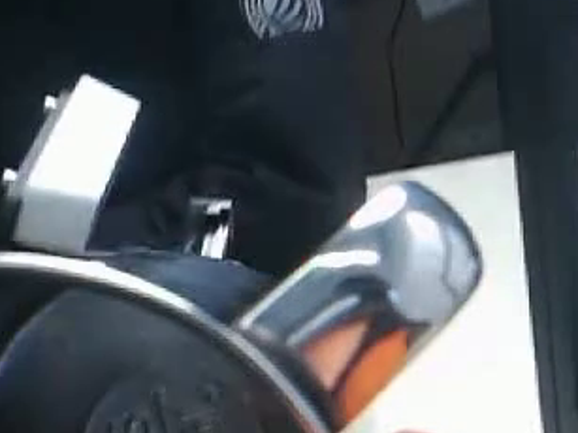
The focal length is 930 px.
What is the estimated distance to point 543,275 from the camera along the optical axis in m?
0.287

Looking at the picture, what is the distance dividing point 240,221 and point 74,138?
1.190 ft

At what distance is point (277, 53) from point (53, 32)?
0.167 metres

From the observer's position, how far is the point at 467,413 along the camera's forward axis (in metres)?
0.560

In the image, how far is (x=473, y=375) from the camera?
0.585m

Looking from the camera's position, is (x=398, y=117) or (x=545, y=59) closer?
(x=545, y=59)

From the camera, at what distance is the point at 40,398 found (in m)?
0.140

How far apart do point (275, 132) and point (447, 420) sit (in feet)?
0.806

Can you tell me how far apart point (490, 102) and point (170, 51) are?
3.180 ft

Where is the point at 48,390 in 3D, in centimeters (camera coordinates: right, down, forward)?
(-3.5, 2.6, 14.0)

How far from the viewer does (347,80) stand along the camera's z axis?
0.728 metres

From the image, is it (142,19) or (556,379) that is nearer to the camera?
(556,379)

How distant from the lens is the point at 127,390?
0.137m

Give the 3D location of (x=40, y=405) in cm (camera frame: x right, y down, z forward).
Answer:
(-3.7, 2.8, 14.1)

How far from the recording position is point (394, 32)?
166.3 centimetres

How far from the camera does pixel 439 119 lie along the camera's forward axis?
1.657 metres

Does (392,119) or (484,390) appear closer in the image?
(484,390)

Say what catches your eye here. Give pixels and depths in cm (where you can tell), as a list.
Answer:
- shiny handle [381, 273]
- black jacket [96, 19]: 71.6 cm
- rack post [537, 209]: 27.5 cm
